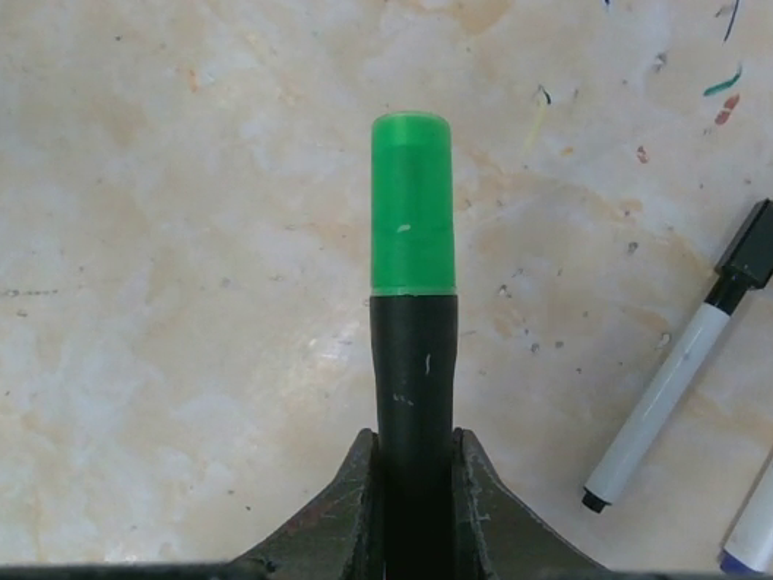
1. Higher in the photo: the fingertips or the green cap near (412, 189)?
the green cap near (412, 189)
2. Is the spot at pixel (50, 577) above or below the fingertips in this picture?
below
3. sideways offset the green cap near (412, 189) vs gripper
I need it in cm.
0.1 cm left
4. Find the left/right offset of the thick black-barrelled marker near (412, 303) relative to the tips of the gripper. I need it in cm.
0.1 cm left
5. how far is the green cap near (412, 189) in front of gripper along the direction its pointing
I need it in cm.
approximately 1.4 cm
